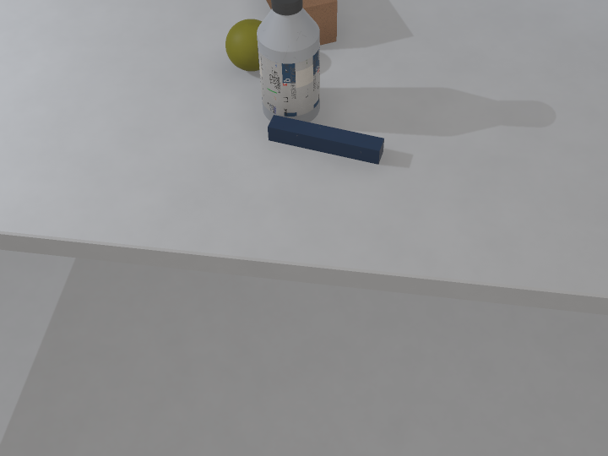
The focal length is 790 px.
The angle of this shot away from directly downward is 39°.
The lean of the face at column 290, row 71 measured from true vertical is 0°.
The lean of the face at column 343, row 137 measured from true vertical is 90°.
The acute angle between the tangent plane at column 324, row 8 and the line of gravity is 1°.
